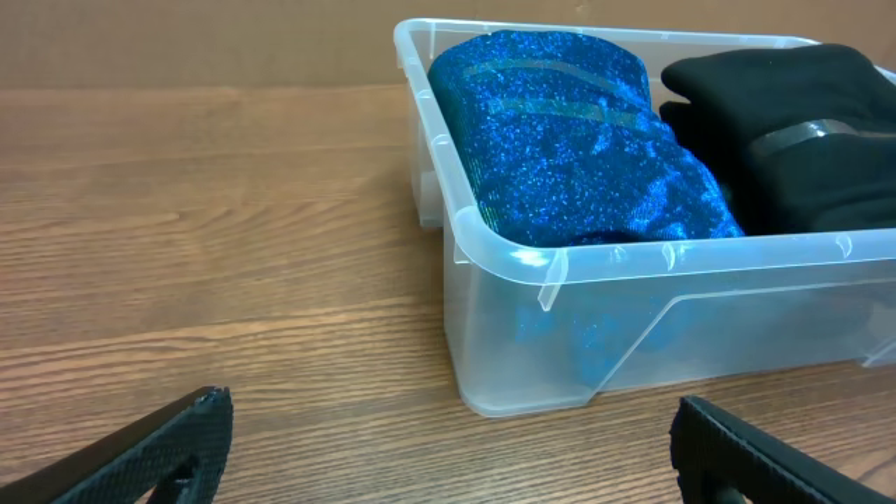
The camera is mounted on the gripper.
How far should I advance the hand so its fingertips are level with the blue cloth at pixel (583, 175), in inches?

6 in.

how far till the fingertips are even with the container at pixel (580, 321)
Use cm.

9 cm.

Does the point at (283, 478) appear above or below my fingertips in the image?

Below.

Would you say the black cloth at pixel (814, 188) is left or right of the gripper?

Right.

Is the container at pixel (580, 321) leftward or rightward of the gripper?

Right.

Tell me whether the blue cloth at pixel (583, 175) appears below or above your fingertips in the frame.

Above.

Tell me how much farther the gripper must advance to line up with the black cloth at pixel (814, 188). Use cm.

17 cm.

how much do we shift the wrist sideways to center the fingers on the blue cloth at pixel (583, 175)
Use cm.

Right 7 cm.

